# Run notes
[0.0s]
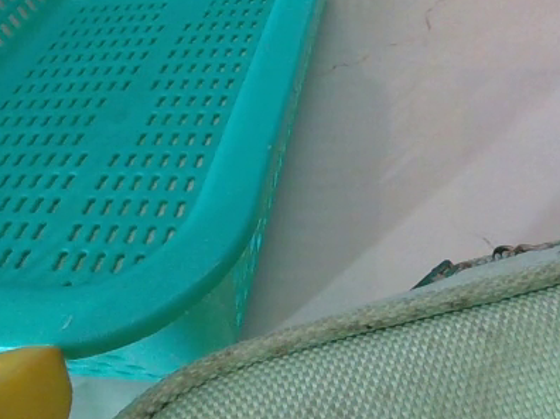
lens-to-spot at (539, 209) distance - 21.9 centimetres.
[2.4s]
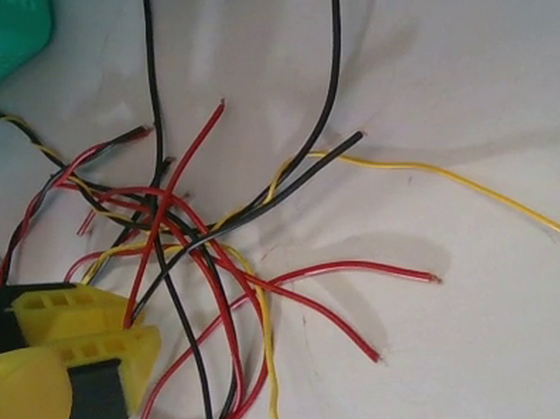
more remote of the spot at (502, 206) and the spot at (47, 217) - The spot at (47, 217).
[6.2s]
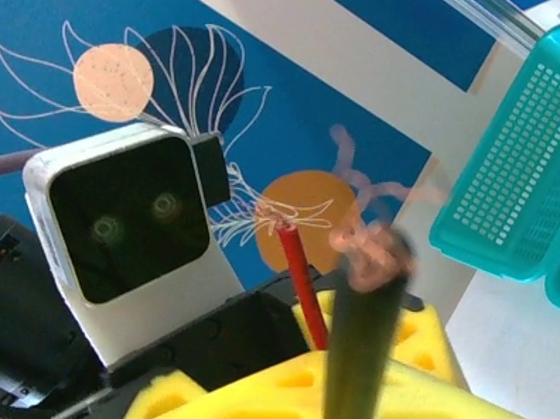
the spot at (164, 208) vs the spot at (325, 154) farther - The spot at (325, 154).
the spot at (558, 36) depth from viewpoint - 70.9 centimetres.
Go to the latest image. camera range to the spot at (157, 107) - 75.6 centimetres.
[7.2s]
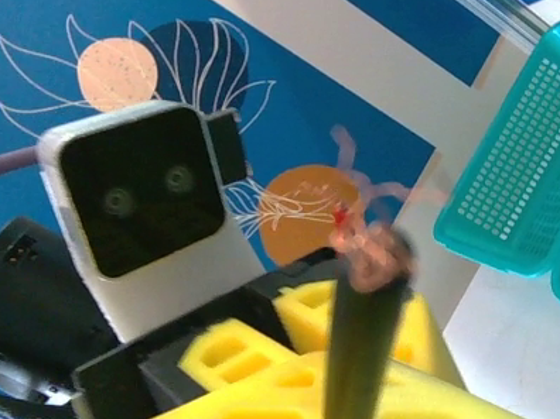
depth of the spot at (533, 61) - 72.8 centimetres.
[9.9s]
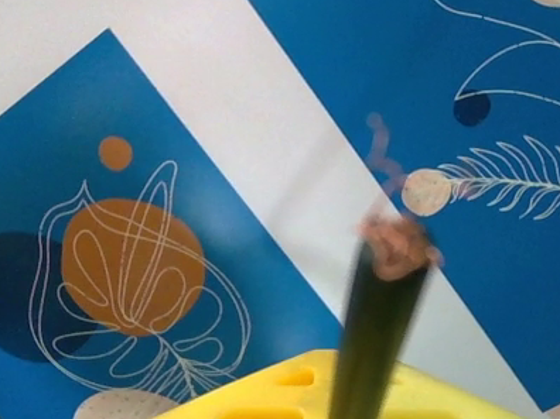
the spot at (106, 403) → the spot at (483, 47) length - 57.9 centimetres.
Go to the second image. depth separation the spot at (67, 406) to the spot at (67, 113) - 25.4 centimetres.
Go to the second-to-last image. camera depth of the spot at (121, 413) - 14.5 centimetres.
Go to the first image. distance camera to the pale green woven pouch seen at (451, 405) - 9.2 centimetres.
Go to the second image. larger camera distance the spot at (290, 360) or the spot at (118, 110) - The spot at (118, 110).
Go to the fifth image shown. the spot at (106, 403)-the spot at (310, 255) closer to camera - The spot at (310, 255).
